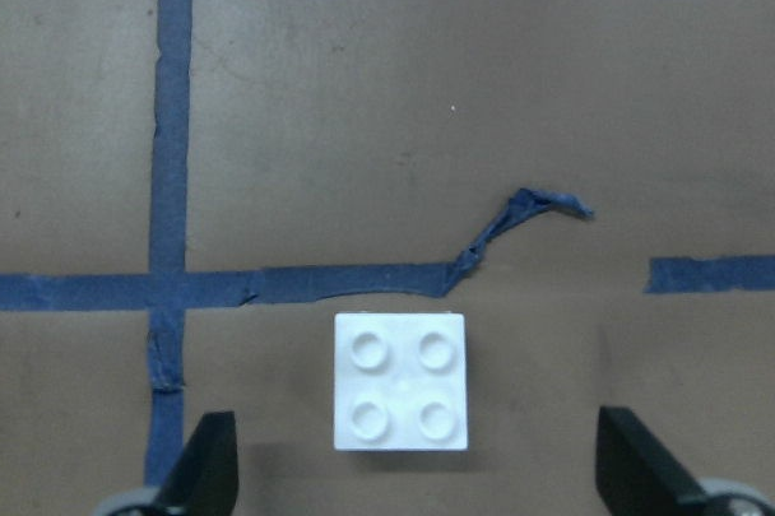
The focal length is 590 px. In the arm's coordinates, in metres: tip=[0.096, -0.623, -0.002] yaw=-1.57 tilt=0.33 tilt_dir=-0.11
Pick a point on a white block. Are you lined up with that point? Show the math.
White block: at (399, 391)
Going straight down, the gripper lands at: (413, 423)
Error right in the image ~ -0.005 m
Error up in the image ~ 0.010 m
Image right, in the arm's axes = (cos(yaw), sin(yaw)) = (cos(-1.57), sin(-1.57)) = (0.001, -1.000)
Image up, in the arm's axes = (-sin(yaw), cos(yaw)) = (1.000, 0.001)
Move = error right * image right + error up * image up = -0.005 * (0.001, -1.000) + 0.010 * (1.000, 0.001) = (0.010, 0.005) m
Goal = tip + move = (0.096, -0.623) + (0.010, 0.005) = (0.106, -0.618) m
Length of the move = sqrt(0.010**2 + 0.005**2) = 0.011 m
Lined up (within 0.02 m)? 0.011 < 0.02, so yes
